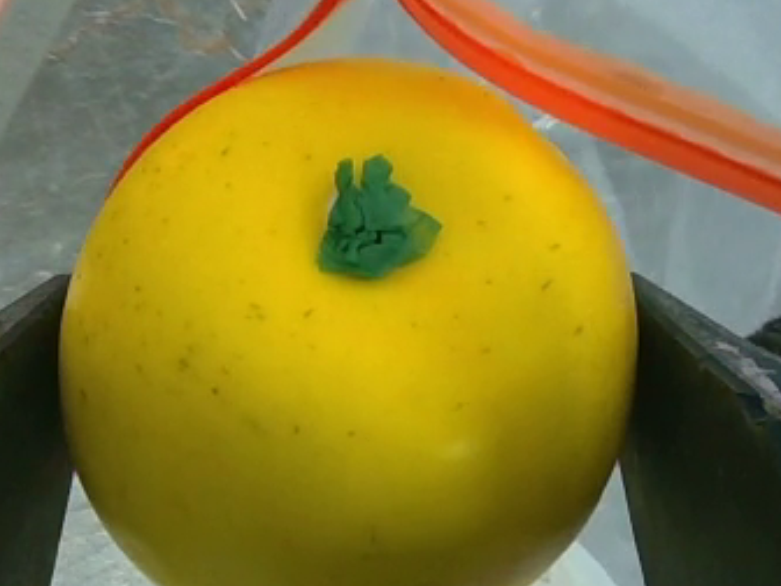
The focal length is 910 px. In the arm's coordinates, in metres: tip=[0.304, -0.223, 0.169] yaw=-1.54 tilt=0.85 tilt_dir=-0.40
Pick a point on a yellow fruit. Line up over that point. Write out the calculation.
Yellow fruit: pixel (333, 459)
Where the gripper would land: (346, 294)
Gap right in the picture ≈ -0.022 m
Gap up in the picture ≈ -0.006 m
Picture right, in the arm's axes = (cos(yaw), sin(yaw)) = (cos(-1.54), sin(-1.54)) = (0.031, -1.000)
Picture up, in the arm's axes = (-sin(yaw), cos(yaw)) = (1.000, 0.031)
Move = gap right × picture right + gap up × picture up = -0.022 × (0.031, -1.000) + (-0.006) × (1.000, 0.031) = (-0.007, 0.022) m
Target = tip + move = (0.304, -0.223) + (-0.007, 0.022) = (0.297, -0.201) m
Distance to move = √((-0.007)² + 0.022²) = 0.023 m
Lined up before moving (within 0.02 m)? 0.023 ≥ 0.02, so no
